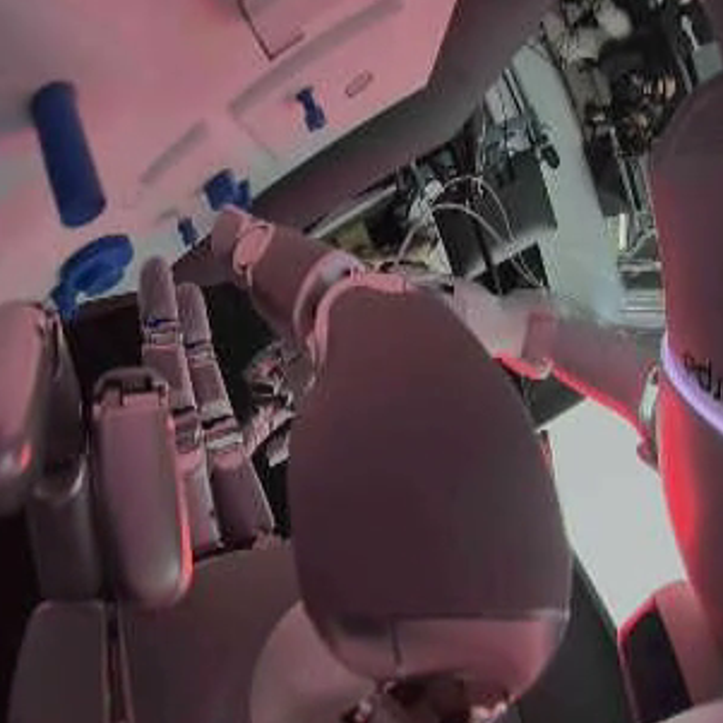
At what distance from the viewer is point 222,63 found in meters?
0.117

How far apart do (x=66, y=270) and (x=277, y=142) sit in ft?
0.592

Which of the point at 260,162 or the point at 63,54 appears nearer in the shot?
the point at 63,54

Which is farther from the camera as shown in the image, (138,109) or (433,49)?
(433,49)

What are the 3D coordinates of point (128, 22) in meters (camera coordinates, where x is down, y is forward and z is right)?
(-0.094, 0.066, -0.072)

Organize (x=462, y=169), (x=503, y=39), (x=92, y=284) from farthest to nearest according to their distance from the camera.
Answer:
1. (x=462, y=169)
2. (x=503, y=39)
3. (x=92, y=284)

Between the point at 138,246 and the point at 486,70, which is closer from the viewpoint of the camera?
the point at 138,246

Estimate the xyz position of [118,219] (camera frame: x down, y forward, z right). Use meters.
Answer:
(-0.080, 0.170, -0.161)

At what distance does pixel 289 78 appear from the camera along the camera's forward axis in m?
0.152

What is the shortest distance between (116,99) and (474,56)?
0.336 meters

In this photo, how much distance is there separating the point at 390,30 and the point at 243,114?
0.101m

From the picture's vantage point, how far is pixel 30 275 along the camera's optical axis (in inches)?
5.32

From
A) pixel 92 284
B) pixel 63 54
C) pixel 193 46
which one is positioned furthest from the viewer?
pixel 92 284

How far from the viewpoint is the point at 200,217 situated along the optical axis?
257mm

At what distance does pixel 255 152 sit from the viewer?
0.216 m

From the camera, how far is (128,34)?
70 mm

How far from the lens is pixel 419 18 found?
0.169 metres

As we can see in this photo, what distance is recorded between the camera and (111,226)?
0.172 meters

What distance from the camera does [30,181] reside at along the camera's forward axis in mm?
83

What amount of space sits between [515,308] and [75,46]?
57.1 cm

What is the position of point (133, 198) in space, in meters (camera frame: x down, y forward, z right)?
(-0.087, 0.163, -0.143)

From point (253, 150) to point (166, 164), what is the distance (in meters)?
0.072

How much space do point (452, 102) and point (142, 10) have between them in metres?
0.434
